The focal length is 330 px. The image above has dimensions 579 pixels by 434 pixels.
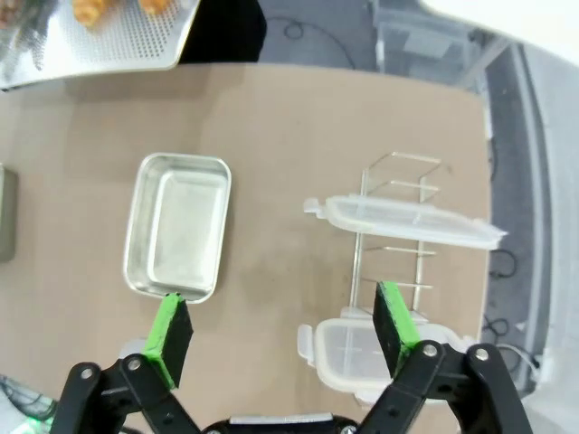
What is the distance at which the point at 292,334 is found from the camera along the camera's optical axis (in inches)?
17.21

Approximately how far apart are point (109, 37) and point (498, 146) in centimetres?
161.1

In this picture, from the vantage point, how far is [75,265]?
45.3 centimetres

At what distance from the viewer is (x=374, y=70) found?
135.5cm

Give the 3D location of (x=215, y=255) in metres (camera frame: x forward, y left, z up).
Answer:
(0.448, 0.102, -0.044)

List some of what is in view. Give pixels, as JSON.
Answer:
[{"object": "croissants", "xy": [90, 10]}]

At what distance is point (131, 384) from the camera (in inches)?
3.26

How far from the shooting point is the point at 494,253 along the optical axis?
1315 mm

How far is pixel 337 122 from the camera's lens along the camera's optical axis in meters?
0.462

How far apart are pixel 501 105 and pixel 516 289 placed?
928mm

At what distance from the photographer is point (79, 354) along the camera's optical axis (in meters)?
0.441

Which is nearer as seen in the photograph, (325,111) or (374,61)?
(325,111)

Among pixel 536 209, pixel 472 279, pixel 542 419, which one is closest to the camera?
pixel 472 279

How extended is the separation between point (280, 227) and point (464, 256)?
275mm

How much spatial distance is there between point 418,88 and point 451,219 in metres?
0.227

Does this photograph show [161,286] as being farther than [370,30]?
No

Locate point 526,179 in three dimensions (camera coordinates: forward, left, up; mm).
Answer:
(1336, -1177, 220)

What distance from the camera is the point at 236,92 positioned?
46.8 centimetres
